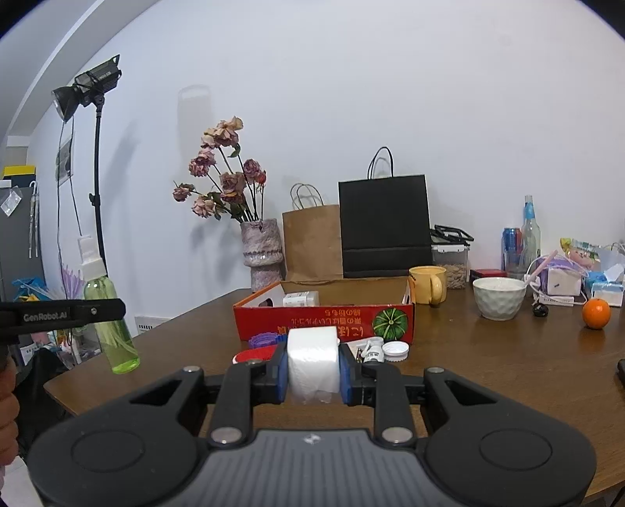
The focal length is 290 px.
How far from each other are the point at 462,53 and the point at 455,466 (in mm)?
1118

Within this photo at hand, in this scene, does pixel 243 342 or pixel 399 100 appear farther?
pixel 399 100

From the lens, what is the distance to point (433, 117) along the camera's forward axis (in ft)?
2.48

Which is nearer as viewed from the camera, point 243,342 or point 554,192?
point 243,342

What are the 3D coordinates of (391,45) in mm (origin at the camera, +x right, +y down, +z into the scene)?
(269, -816, 727)

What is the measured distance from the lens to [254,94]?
92.4 centimetres

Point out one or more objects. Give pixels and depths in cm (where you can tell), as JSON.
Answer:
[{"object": "white tape roll", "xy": [313, 361], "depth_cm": 11.3}, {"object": "yellow mug", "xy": [428, 285], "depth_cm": 64.6}, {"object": "red brush", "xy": [254, 355]}, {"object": "small white bottle", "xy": [300, 299]}, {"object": "light stand", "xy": [96, 164], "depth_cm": 83.0}, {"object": "open red cardboard box", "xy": [324, 318], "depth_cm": 48.9}]

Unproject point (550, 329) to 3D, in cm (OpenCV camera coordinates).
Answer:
(43.8, 8.9, 40.0)

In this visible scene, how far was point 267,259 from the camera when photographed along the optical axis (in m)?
0.93

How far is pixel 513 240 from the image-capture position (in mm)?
713

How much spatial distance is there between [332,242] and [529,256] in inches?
24.47

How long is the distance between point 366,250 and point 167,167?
0.96 metres

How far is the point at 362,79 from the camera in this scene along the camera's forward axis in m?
0.80

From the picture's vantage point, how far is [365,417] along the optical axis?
28.9 cm

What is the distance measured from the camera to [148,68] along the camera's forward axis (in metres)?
1.05

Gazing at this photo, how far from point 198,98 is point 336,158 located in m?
0.70

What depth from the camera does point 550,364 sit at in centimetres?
30.0
